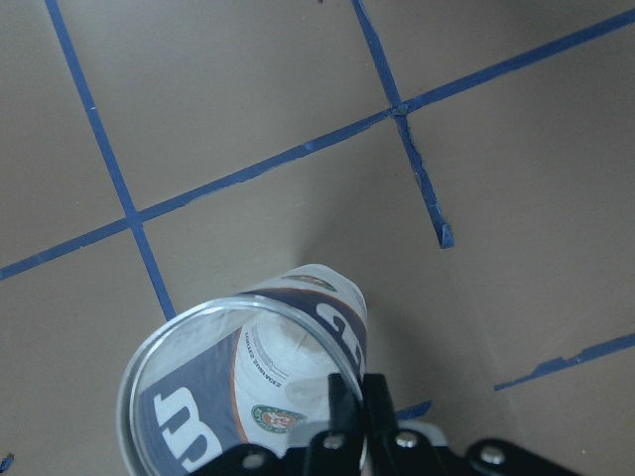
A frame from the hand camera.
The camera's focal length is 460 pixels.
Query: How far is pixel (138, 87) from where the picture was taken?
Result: Approx. 394 millimetres.
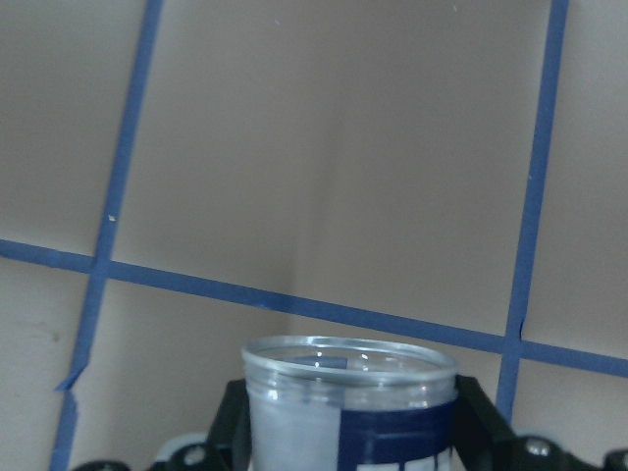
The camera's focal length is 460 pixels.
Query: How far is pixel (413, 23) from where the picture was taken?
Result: Approx. 269 millimetres.
